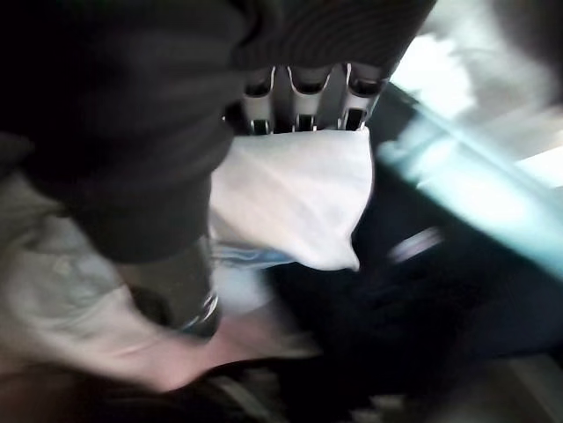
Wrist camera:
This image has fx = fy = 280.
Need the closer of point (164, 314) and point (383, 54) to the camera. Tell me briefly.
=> Closer: point (383, 54)
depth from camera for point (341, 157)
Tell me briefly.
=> That's 12 centimeters.
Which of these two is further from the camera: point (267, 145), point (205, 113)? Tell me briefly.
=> Point (267, 145), I'd say.
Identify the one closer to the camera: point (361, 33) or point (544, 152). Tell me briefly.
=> point (361, 33)
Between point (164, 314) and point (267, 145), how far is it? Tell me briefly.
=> My estimate is 8 centimeters.
